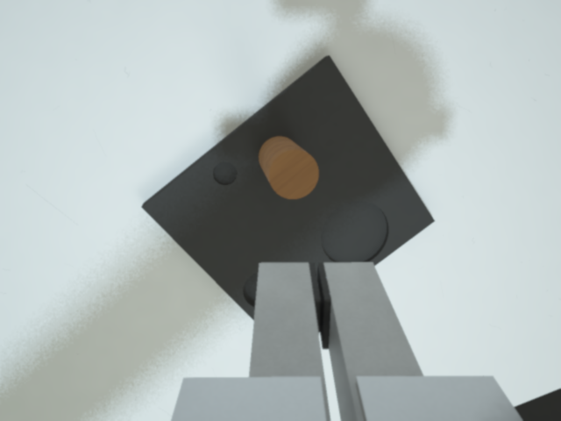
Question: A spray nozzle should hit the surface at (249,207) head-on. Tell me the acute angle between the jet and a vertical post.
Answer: 0 degrees

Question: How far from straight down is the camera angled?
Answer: 21 degrees

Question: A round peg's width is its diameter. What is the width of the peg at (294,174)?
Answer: 2.3 cm

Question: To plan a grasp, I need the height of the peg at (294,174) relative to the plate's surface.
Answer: 4.4 cm

